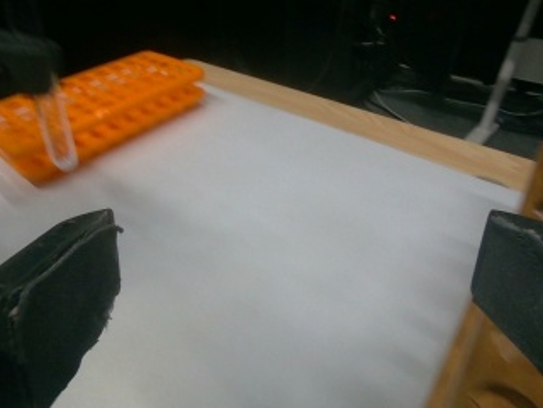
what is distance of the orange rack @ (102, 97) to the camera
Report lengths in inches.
16.1
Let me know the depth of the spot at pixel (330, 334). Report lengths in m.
0.237
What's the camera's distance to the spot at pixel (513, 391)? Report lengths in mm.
128
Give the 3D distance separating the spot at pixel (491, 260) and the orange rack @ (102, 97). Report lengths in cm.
42.7
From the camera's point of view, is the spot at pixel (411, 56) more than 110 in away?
no
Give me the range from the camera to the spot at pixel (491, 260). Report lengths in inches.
3.2
